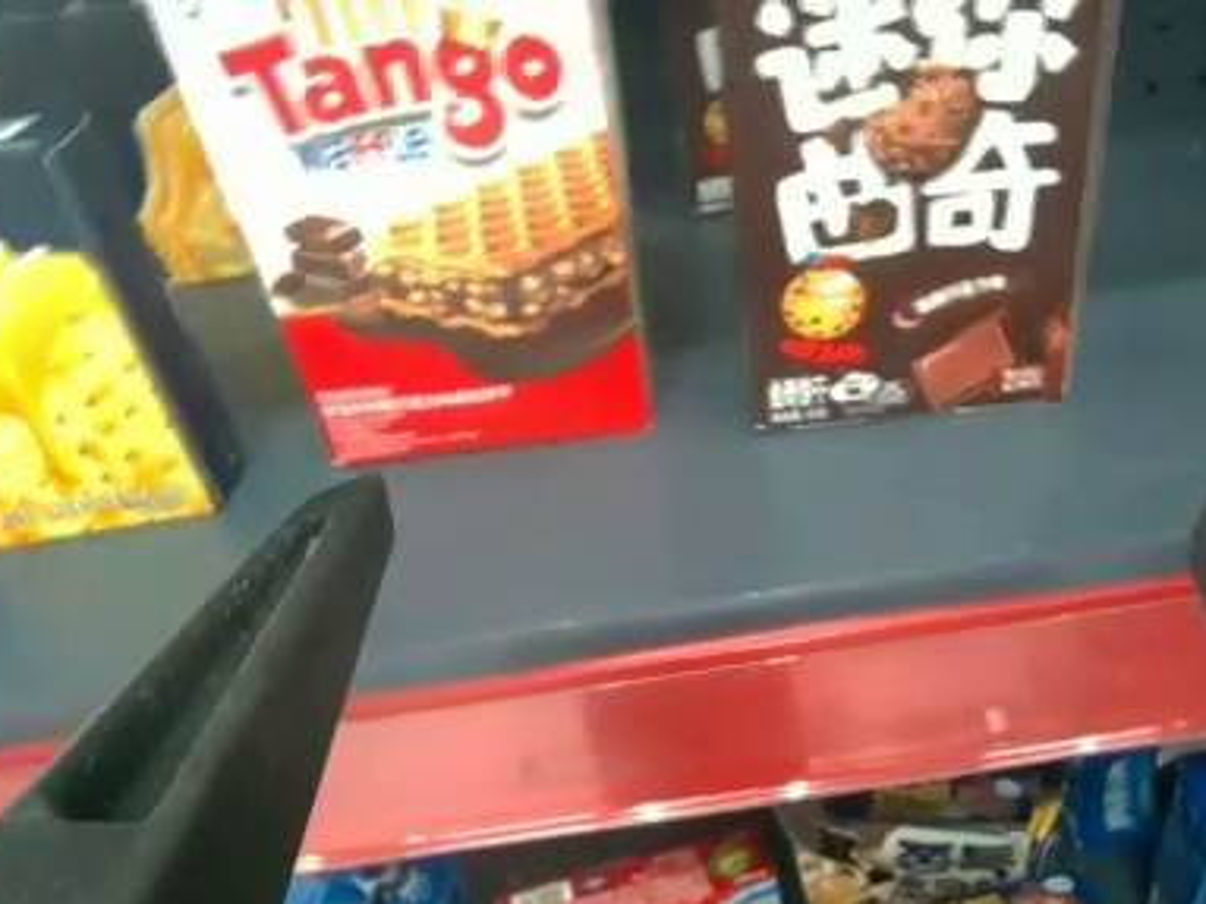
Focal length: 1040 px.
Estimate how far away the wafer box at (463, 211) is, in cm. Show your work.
True size ≈ 9.8 cm
Edges: (245, 233), (627, 195)
Apparent size = √((627 − 245)² + (233 − 195)²) = 384 px
Depth = focal length × true size ÷ apparent size = 1040 × 9.8 ÷ 384 = 26.5 cm
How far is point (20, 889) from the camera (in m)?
0.071
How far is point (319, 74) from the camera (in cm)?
23.9
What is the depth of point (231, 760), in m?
0.085
